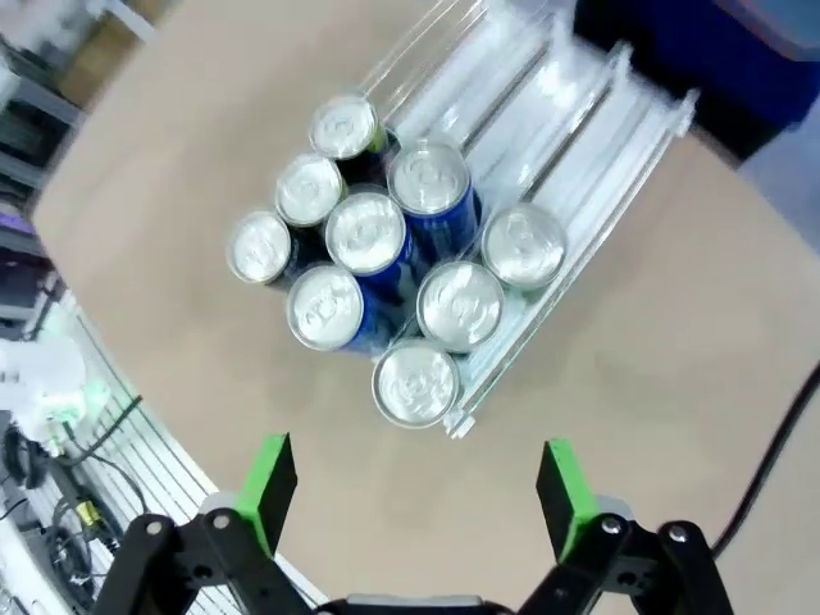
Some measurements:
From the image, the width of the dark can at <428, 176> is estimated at 5 cm.
